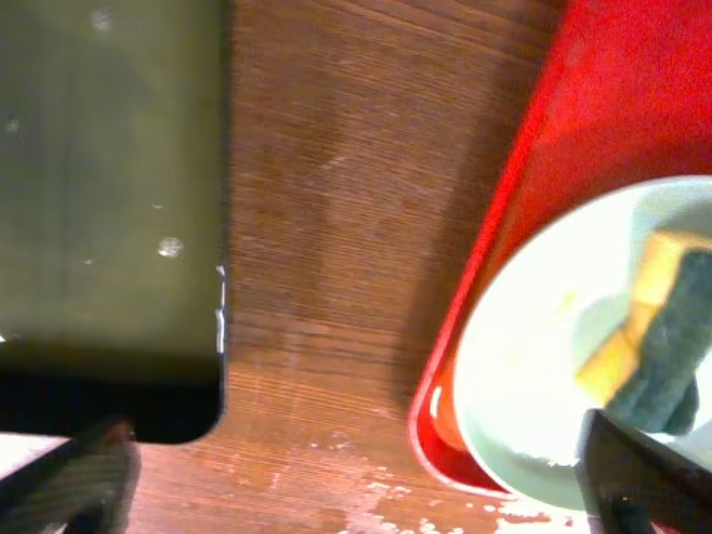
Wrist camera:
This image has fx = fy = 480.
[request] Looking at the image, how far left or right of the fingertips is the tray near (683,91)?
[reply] right 13.7 centimetres
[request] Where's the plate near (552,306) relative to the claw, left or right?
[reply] right
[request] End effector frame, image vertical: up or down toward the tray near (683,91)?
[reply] up
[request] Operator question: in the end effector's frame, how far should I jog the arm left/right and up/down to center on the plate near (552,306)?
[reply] right 9.5 centimetres, then down 4.9 centimetres
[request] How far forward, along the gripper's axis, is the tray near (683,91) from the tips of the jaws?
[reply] 14.4 centimetres
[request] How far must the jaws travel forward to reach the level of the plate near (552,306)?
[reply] 13.4 centimetres
